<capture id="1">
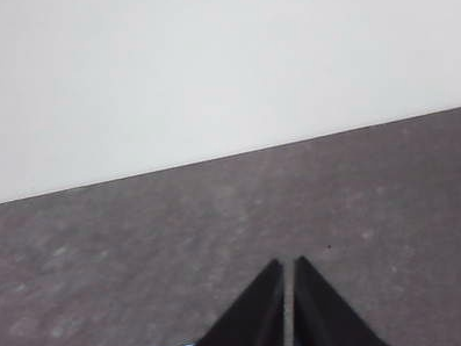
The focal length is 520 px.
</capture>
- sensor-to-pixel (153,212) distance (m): 0.750
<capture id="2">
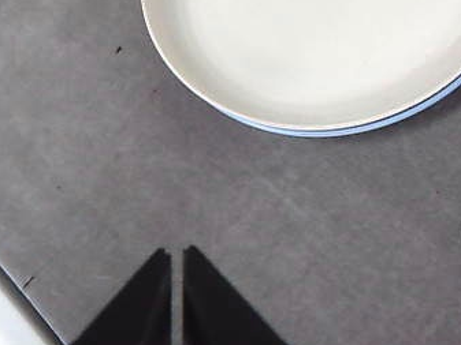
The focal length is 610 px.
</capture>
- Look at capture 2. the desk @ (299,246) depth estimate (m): 0.336
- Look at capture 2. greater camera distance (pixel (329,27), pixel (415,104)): pixel (329,27)
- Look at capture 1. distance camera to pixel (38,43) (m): 0.822
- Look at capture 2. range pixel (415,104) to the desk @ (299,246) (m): 0.094
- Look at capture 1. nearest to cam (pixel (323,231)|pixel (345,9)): pixel (323,231)
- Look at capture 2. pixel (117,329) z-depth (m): 0.090
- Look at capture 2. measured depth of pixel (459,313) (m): 0.307
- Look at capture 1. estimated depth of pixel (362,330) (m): 0.087
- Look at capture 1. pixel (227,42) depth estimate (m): 0.761
